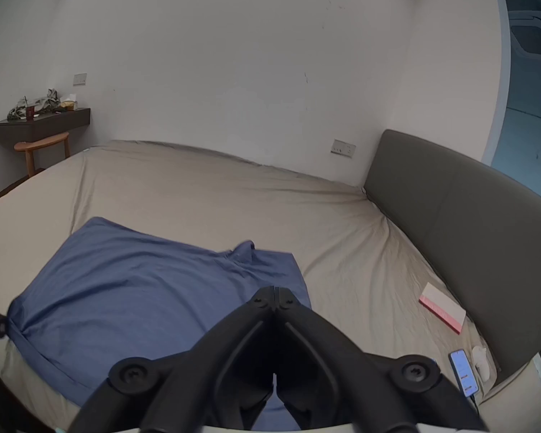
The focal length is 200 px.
Point (363, 246) is at a depth of 763 millimeters.
Looking through the camera, point (424, 185) is about 833 millimeters away.
From where the picture was taken, point (320, 100) is about 1175 millimeters away.
The range from the camera to point (121, 157) is 964 millimeters.
Looking through the camera, point (260, 129) is about 1271 millimeters away.
Point (127, 353) lies at roughly 256 millimeters from the camera.
From the lens, point (356, 81) is about 1099 millimeters away.
